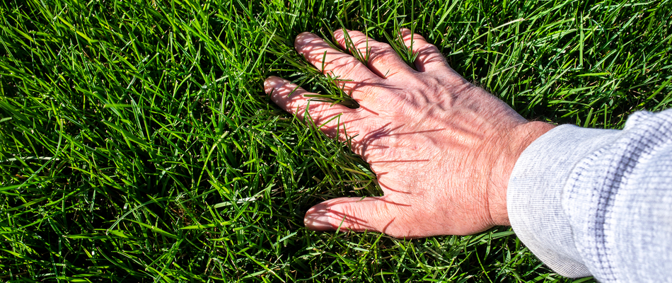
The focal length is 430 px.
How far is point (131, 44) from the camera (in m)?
0.39
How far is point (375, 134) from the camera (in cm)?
38.1
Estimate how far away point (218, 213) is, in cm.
35.7
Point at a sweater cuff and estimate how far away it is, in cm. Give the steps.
Pixel: (547, 192)
Edges: (542, 260), (560, 126)
Size in pixels = √((560 − 542)² + (260 − 126)²) = 135 px
Physical size ≈ 9.4 cm
Depth = focal length × physical size / size in pixels = 430 × 9.4 / 135 = 29.9 cm
